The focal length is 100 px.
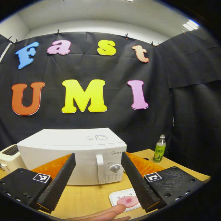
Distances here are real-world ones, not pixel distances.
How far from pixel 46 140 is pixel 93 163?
19.9 centimetres

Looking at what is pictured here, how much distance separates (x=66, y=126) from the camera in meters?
0.635

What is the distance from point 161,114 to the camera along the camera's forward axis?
34.96 inches

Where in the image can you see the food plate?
(126, 199)

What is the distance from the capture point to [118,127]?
75.1cm

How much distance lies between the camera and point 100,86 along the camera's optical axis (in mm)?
745

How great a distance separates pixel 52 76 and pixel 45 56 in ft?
0.846

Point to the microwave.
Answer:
[76, 155]

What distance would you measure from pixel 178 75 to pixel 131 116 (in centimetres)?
72.0

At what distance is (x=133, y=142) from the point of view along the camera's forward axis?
2.604ft

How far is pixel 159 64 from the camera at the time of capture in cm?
93.9

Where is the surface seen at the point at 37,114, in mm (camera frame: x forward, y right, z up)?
(561, -525, -27)

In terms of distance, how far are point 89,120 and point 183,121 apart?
35.16 inches

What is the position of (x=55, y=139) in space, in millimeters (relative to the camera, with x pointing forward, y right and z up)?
(318, -209, -130)

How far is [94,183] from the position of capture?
0.287 meters

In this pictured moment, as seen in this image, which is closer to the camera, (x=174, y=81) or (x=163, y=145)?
(x=163, y=145)

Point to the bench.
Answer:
(82, 199)

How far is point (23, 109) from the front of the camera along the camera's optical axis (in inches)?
20.37

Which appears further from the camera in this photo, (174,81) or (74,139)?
(174,81)

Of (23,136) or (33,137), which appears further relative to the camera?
(23,136)
